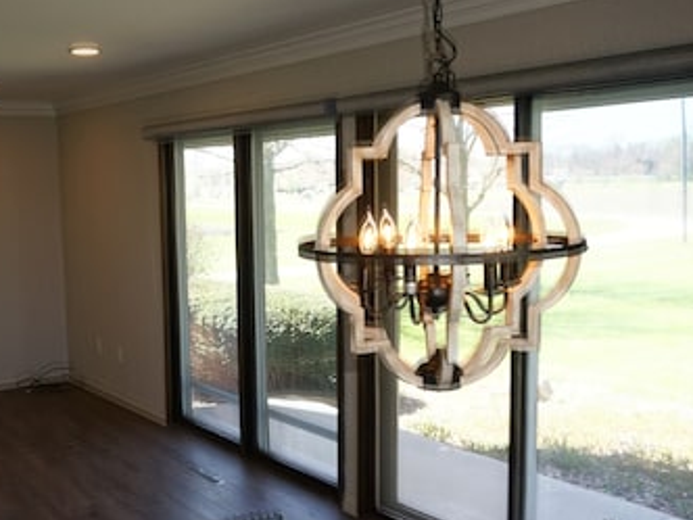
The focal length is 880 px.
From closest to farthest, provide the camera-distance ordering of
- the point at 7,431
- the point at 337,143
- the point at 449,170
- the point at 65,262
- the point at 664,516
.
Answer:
the point at 449,170
the point at 664,516
the point at 337,143
the point at 7,431
the point at 65,262

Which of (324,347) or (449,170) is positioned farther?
(324,347)

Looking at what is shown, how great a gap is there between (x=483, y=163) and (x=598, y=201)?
1.57 ft

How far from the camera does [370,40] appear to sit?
13.4 ft

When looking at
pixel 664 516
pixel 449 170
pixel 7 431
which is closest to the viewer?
pixel 449 170

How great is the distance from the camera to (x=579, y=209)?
138 inches

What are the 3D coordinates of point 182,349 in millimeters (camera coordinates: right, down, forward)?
(-1131, 619, 5980)

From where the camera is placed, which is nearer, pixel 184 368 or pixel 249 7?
pixel 249 7

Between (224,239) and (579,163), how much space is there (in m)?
2.59

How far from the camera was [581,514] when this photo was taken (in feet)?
11.7

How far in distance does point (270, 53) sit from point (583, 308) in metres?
2.13

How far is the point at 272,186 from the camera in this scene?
5.06 meters

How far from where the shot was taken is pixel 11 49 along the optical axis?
430cm

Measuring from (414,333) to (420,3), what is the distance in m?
1.41

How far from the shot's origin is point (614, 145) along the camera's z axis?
3351 mm

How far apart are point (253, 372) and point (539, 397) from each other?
84.5 inches

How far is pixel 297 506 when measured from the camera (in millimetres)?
4567

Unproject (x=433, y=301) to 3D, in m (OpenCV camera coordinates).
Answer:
(0.15, 0.08, 1.61)

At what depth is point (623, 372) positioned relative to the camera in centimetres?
340

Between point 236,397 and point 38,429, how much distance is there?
5.05 ft

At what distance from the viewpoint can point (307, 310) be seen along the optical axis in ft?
16.1

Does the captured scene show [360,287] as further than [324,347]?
No

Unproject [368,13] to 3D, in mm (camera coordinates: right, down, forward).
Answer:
(83, -1041, 3840)
